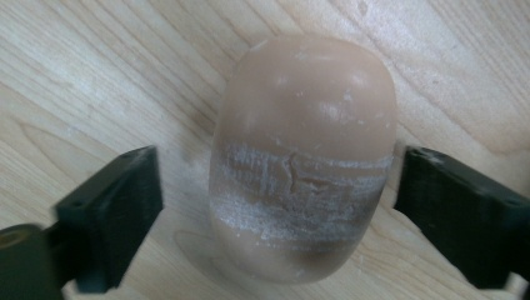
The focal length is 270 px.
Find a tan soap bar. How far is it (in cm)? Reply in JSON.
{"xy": [303, 156], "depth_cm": 7.4}
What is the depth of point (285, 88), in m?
0.070
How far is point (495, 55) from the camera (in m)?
0.088
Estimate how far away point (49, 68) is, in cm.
9.8
